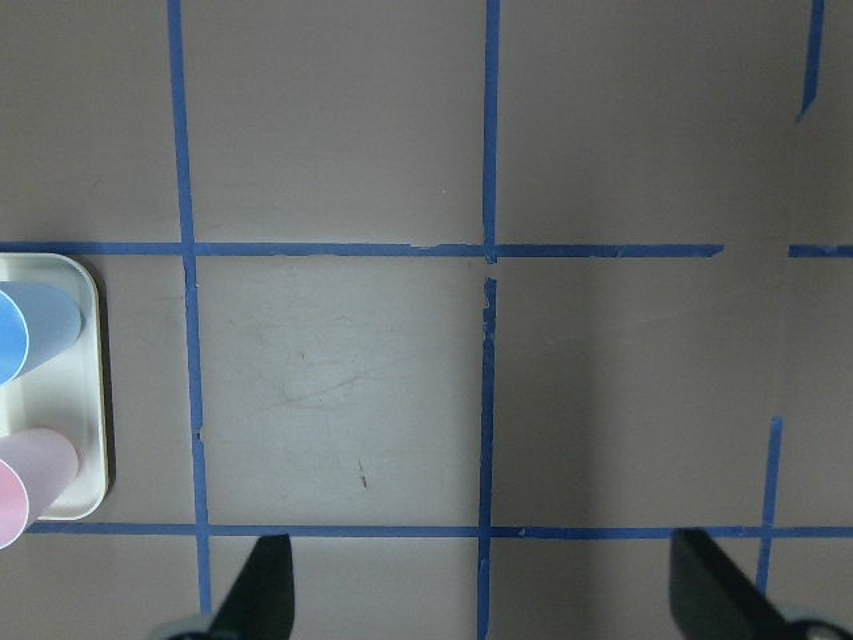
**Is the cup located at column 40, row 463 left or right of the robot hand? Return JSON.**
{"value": "left"}

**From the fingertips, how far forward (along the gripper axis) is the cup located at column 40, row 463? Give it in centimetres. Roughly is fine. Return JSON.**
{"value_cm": 29}

